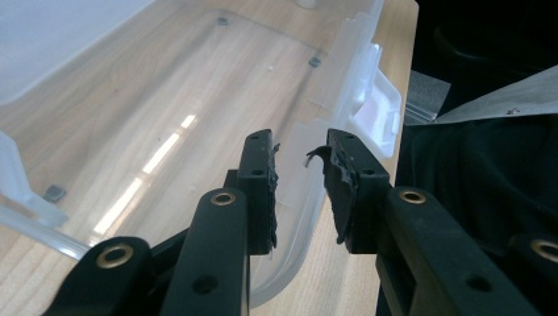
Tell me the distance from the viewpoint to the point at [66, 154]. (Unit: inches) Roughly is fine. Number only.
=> 8
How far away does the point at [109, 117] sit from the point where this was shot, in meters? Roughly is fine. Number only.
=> 0.24
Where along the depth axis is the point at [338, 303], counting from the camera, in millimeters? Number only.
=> 198
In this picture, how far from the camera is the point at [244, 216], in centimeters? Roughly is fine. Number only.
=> 7
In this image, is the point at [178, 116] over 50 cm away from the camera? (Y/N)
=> N.
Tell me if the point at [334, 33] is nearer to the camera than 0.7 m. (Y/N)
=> Y.
